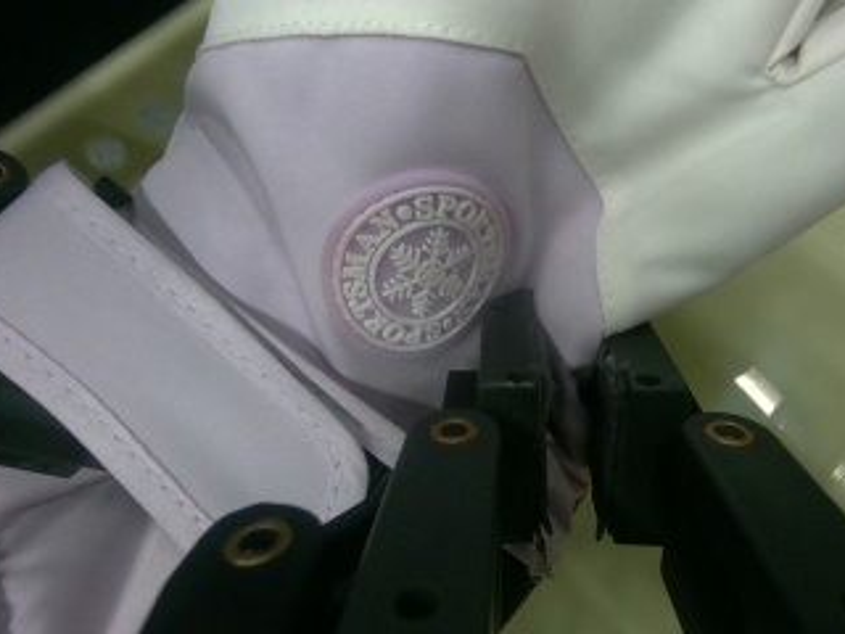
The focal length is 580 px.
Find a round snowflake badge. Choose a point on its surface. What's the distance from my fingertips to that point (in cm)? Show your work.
Where the fingertips would meet: at (546, 350), depth ≈ 11.2 cm
Round snowflake badge: at (423, 265), depth ≈ 8.3 cm
Forward = object depth - fingertip depth = 8.3 - 11.2 = -2.9 cm
Right of the fingertips ≈ -2.0 cm
Down from the fingertips ≈ -1.4 cm
Straight-line distance = sqrt(forward^2 + right^2 + down^2) = sqrt((-2.9)^2 + (-2.0)^2 + (-1.4)^2) = 3.8 cm
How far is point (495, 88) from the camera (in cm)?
7.6
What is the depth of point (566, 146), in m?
0.08
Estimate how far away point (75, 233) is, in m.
0.08
